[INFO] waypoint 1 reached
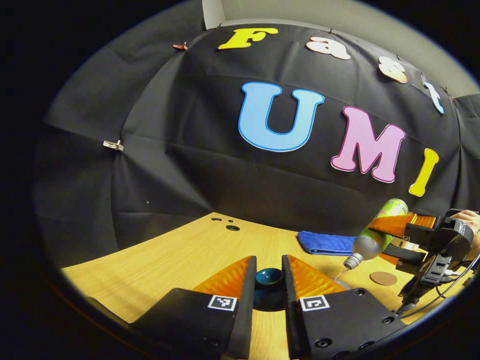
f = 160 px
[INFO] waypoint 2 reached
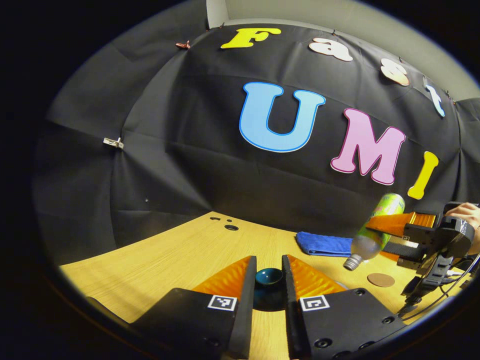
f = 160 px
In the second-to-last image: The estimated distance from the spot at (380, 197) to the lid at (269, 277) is 0.77 m.
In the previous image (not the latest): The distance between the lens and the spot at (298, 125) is 0.60 m.
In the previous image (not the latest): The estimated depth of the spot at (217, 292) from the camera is 0.08 m.
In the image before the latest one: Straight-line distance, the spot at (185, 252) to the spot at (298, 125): 0.64 m.
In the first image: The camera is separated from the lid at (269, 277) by 0.11 m.
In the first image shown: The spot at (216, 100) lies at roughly 0.63 m from the camera.
